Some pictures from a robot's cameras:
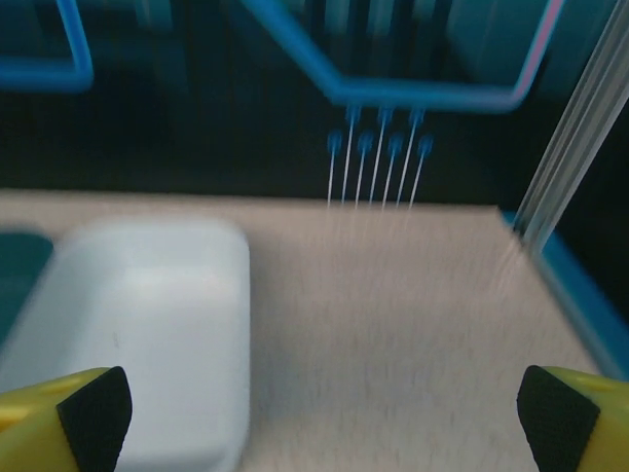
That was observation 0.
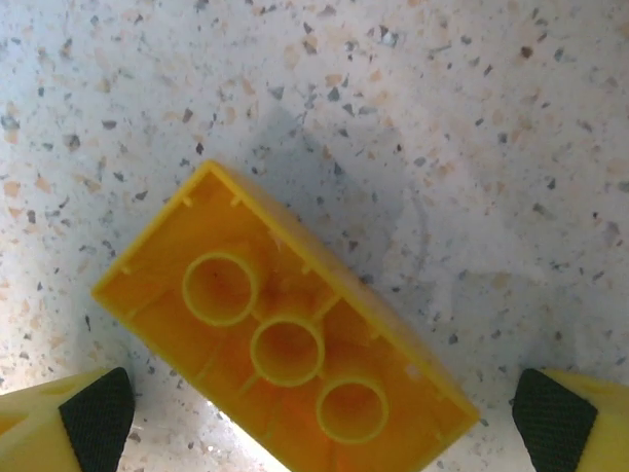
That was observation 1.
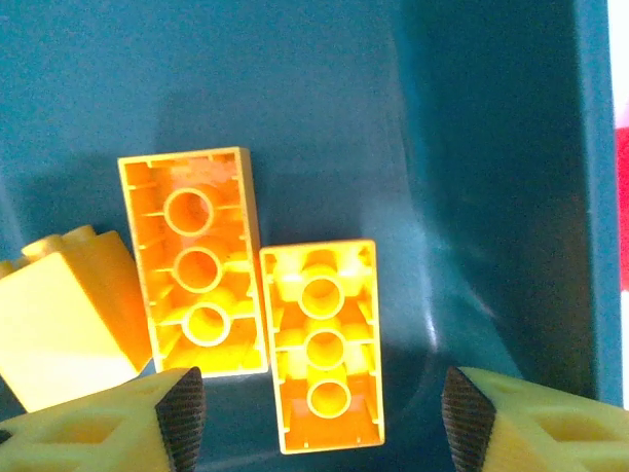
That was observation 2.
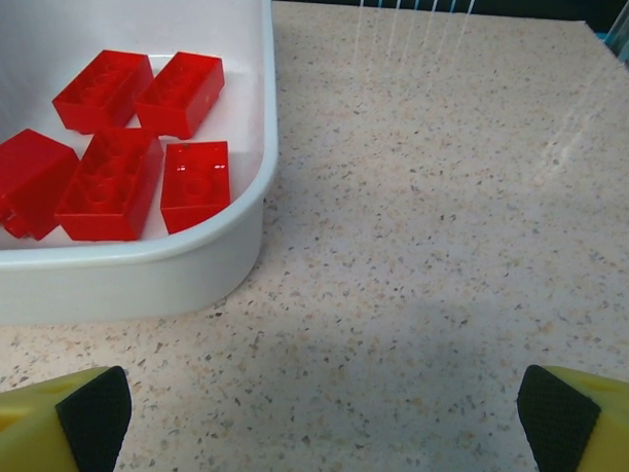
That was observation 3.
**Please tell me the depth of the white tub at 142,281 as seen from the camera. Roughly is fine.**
0.14 metres

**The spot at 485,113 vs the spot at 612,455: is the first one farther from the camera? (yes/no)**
yes

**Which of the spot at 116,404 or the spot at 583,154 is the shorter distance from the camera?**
the spot at 116,404

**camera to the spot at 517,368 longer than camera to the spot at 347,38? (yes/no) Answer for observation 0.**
no

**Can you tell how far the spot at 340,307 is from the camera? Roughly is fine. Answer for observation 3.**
0.19 metres

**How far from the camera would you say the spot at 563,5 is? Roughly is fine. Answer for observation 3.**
0.40 metres

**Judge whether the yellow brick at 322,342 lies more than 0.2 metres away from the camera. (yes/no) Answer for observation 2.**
no

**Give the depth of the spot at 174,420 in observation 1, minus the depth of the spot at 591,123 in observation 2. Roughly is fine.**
0.03 metres

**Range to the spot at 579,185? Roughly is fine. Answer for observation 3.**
0.25 metres

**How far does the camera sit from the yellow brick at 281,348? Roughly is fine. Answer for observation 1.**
0.07 metres

